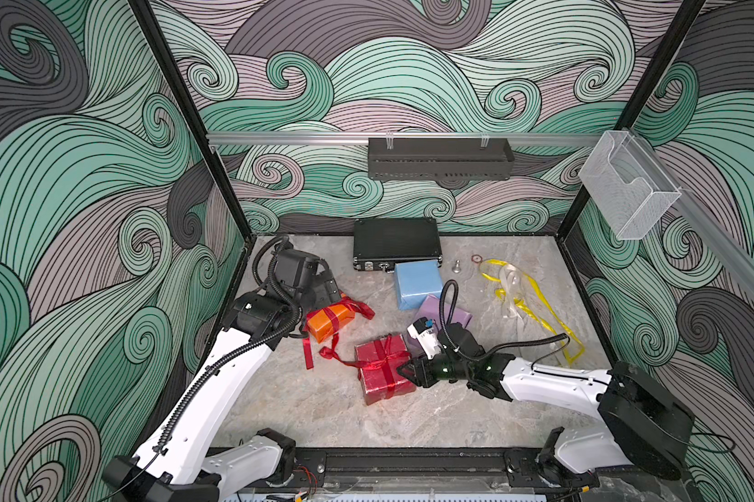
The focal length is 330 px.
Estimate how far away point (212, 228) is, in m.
1.049
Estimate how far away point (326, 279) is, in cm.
67.1
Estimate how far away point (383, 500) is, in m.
0.716
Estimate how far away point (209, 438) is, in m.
0.416
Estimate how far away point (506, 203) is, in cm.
118.3
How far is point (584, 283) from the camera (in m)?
1.152
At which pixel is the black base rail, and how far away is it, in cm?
(336, 461), 77.5 cm
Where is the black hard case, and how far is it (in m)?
(387, 243), 1.161 m
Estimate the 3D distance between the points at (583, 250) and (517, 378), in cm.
77.3
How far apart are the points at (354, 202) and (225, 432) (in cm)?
77.3
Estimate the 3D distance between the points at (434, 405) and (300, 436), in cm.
33.8
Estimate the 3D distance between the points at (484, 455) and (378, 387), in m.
0.293
